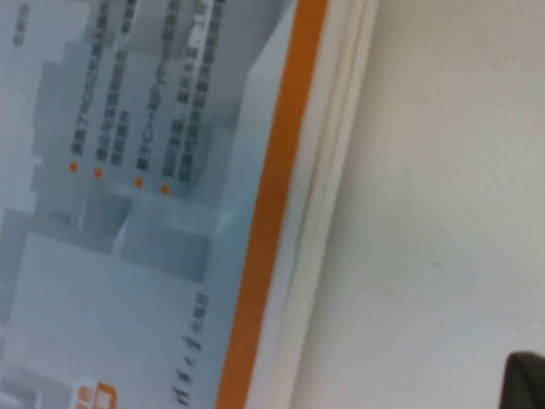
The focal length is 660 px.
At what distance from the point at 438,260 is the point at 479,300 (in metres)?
0.018

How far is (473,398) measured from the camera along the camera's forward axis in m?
0.212

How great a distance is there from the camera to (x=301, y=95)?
17.9 centimetres

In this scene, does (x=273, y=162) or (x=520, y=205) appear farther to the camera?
(x=520, y=205)

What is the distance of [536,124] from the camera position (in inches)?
8.52

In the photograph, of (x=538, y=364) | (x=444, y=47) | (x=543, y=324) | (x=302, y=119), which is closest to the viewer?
(x=538, y=364)

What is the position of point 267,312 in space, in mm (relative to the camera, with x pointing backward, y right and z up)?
(-188, -1, -31)

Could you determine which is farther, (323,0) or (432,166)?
(432,166)

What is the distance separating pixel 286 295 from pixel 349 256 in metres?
0.049

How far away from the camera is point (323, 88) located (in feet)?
0.635

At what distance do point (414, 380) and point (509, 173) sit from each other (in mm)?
75

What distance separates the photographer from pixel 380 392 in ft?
0.730

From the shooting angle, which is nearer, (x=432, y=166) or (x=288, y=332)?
(x=288, y=332)

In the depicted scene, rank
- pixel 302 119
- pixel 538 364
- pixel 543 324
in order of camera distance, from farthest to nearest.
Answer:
pixel 543 324 > pixel 302 119 > pixel 538 364

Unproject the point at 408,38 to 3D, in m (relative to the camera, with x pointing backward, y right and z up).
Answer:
(-0.235, 0.048, 0.058)

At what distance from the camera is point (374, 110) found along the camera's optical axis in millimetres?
235

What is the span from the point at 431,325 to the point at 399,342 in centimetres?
1.2

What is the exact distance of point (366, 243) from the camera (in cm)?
23.0

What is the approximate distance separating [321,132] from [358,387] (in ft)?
0.297

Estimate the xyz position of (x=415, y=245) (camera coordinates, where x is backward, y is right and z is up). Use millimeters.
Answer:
(-224, 49, -14)

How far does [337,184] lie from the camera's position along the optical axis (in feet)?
0.721

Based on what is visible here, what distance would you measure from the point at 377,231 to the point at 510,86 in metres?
0.065

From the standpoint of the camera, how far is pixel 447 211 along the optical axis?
0.222 metres
